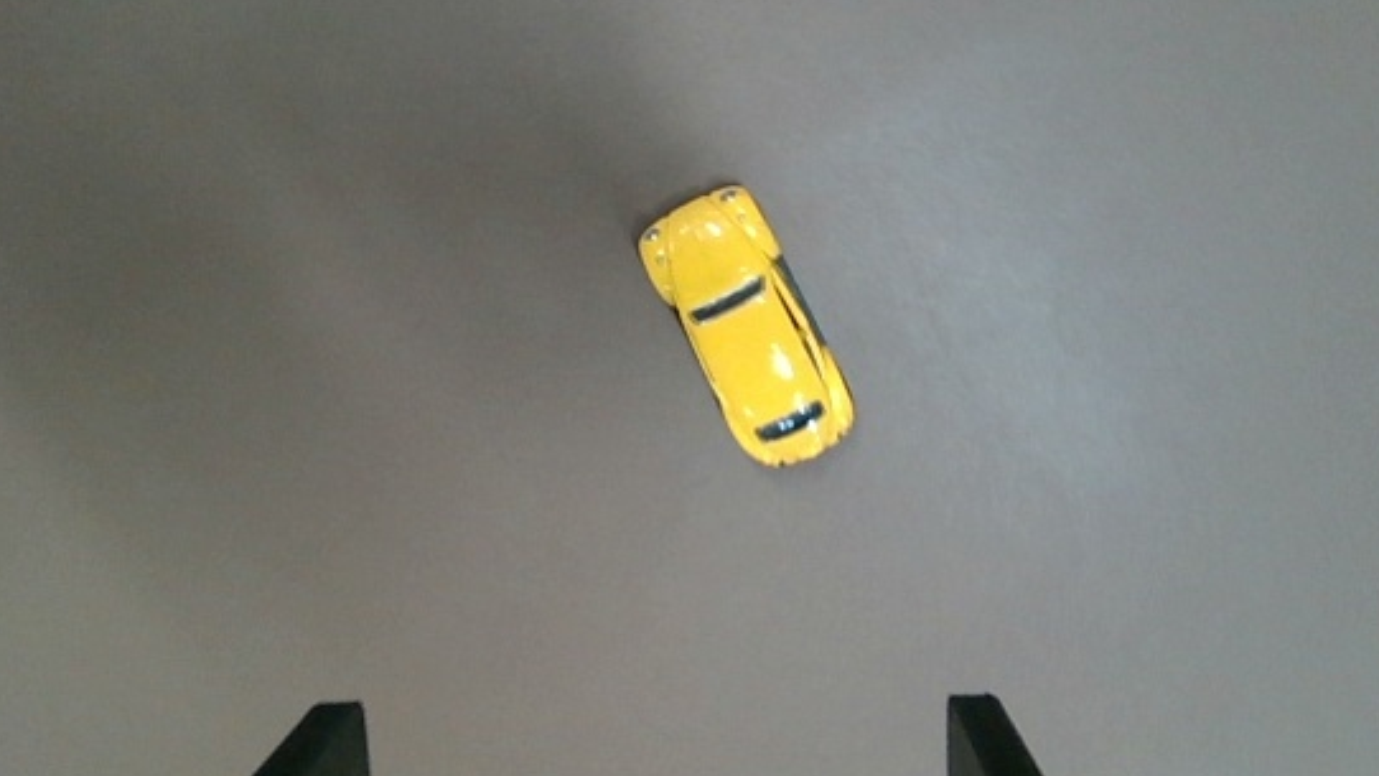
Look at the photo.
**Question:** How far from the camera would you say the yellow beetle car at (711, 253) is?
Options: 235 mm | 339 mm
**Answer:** 339 mm

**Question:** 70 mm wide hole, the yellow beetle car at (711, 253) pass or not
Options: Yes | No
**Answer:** Yes

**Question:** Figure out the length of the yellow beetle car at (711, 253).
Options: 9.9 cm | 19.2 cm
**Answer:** 9.9 cm

